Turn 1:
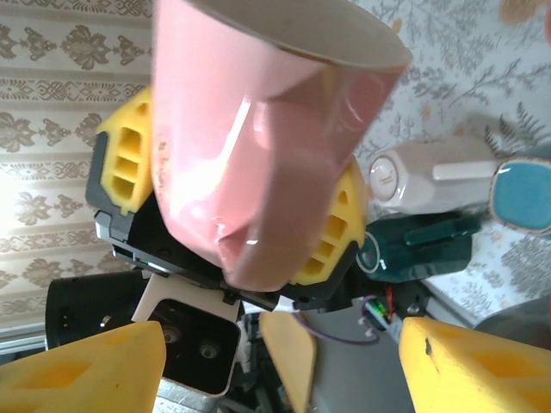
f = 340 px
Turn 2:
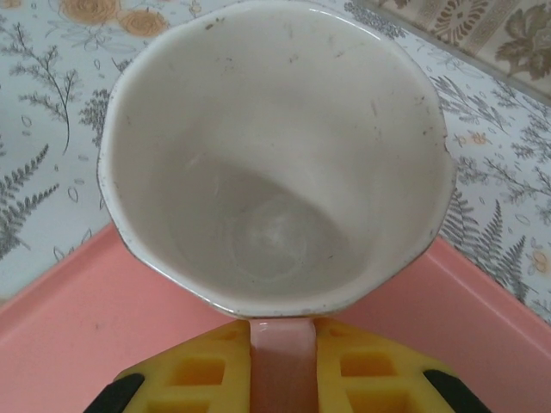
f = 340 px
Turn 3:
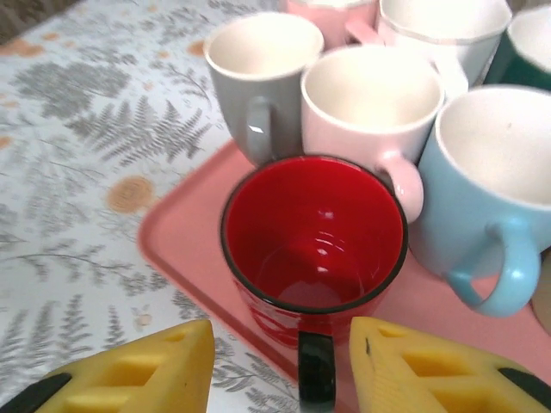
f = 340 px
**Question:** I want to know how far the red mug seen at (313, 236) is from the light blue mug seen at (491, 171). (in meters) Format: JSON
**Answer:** {"estimate_m": 0.117}

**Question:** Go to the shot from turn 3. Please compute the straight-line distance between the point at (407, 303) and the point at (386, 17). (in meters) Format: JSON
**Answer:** {"estimate_m": 0.187}

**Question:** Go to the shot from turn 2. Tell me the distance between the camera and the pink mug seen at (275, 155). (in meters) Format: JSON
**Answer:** {"estimate_m": 0.129}

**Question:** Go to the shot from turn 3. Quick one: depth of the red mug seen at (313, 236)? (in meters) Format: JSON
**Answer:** {"estimate_m": 0.223}

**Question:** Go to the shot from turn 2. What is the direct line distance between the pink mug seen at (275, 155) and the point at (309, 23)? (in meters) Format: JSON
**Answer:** {"estimate_m": 0.048}

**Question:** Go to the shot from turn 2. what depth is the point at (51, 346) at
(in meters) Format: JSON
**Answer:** {"estimate_m": 0.150}

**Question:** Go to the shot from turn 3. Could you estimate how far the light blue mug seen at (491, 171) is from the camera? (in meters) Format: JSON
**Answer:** {"estimate_m": 0.206}

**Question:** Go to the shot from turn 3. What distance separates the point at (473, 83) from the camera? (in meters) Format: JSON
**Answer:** {"estimate_m": 0.228}

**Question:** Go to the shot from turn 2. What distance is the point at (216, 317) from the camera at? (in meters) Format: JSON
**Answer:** {"estimate_m": 0.165}

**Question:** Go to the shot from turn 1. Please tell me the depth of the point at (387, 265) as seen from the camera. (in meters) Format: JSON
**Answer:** {"estimate_m": 0.351}

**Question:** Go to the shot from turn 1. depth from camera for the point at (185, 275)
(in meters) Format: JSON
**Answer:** {"estimate_m": 0.173}

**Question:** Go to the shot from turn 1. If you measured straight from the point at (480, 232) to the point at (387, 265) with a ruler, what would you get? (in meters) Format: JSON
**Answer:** {"estimate_m": 0.112}

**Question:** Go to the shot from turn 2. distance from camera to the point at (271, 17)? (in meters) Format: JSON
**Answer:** {"estimate_m": 0.093}

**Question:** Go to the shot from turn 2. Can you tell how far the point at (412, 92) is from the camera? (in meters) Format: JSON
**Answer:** {"estimate_m": 0.089}

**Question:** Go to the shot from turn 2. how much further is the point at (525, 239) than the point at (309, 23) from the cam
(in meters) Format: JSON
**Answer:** {"estimate_m": 0.125}

